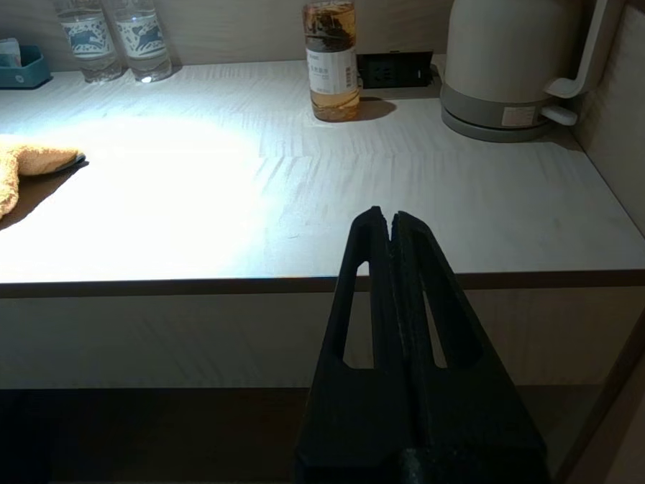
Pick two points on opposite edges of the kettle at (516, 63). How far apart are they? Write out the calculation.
True size ≈ 16.8 cm
Edge pixels: (446, 63), (605, 63)
Size in pixels = 605 − 446 = 159 px
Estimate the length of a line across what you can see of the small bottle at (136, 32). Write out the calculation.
True size ≈ 6.1 cm
Edge pixels: (121, 38), (160, 25)
Size in pixels = √((160 − 121)² + (38 − 25)²) = 41 px
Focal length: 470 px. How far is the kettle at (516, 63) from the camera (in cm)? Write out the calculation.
Distance = focal length × true size ÷ size in pixels = 470 × 16.8 ÷ 159 = 49.7 cm
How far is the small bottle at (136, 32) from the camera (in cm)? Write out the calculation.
Distance = focal length × true size ÷ size in pixels = 470 × 6.1 ÷ 41 = 69.9 cm
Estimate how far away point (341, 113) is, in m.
0.595
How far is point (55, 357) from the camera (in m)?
0.460
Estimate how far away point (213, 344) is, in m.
0.448
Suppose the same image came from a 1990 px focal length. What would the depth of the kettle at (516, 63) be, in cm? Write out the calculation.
Distance = focal length × true size ÷ size in pixels = 1990 × 16.8 ÷ 159 = 210.3 cm
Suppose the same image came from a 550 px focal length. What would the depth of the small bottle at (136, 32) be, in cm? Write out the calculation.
Distance = focal length × true size ÷ size in pixels = 550 × 6.1 ÷ 41 = 81.8 cm
